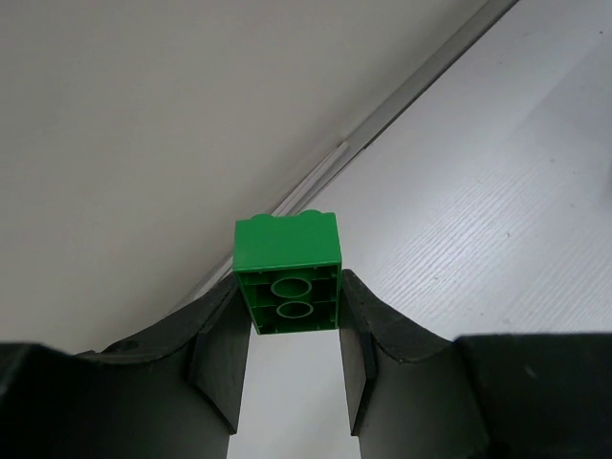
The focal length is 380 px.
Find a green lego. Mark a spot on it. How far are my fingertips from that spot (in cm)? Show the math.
Where the fingertips would meet: at (294, 275), depth ≈ 14.9 cm
Green lego: at (288, 257), depth ≈ 10.8 cm
Forward = object depth - fingertip depth = 10.8 - 14.9 = -4.1 cm
Right of the fingertips ≈ 0.0 cm
Down from the fingertips ≈ -1.0 cm
Total distance = √(forward² + right² + down²) = √((-4.1)² + 0.0² + (-1.0)²) = 4.2 cm
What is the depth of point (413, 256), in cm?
35.0
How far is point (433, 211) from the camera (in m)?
0.360
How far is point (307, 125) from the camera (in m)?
0.369
